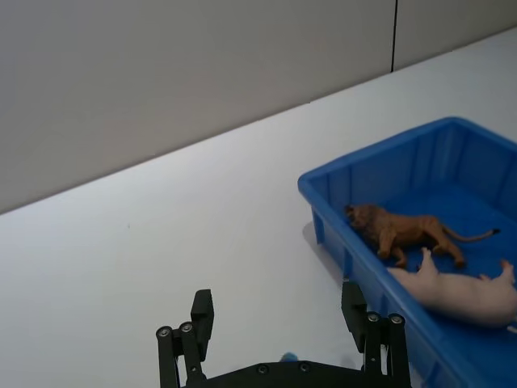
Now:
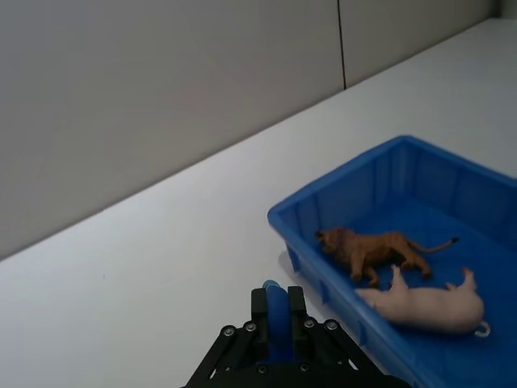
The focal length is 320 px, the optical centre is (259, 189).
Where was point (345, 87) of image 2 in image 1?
[392, 69]
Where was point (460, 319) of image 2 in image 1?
[492, 311]
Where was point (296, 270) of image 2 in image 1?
[319, 241]
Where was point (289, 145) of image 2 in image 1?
[326, 121]
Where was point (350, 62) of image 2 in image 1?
[401, 42]
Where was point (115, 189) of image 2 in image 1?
[148, 147]
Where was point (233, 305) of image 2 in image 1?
[252, 268]
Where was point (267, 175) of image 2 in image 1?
[300, 148]
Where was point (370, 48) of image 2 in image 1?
[425, 29]
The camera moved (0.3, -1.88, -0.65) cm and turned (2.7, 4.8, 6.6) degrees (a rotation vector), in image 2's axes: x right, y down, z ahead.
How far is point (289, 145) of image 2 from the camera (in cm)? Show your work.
In image 1: (326, 121)
Lens distortion: small
With the camera's turn undone = (326, 121) rotated by (-2.7, -4.8, -6.6) degrees = (291, 132)
Disparity in y = 132 - 145 = -13 px
Pixels from centre = 132 - 189 = -57 px
Depth = (focal length * move down - pixels from centre * move ahead) / disparity = (320 * (-1.88) - (-57) * (-0.65)) / (-13) = (-601.6 - 37.05) / (-13) = -638.65 / (-13) = 49.1 cm
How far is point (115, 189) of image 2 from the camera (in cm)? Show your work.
In image 1: (148, 147)
Lens distortion: small
With the camera's turn undone = (148, 147) rotated by (-2.7, -4.8, -6.6) degrees = (114, 176)
Disparity in y = 176 - 189 = -13 px
Pixels from centre = 176 - 189 = -13 px
Depth = (focal length * move down - pixels from centre * move ahead) / disparity = (320 * (-1.88) - (-13) * (-0.65)) / (-13) = (-601.6 - 8.45) / (-13) = -610.05 / (-13) = 46.9 cm
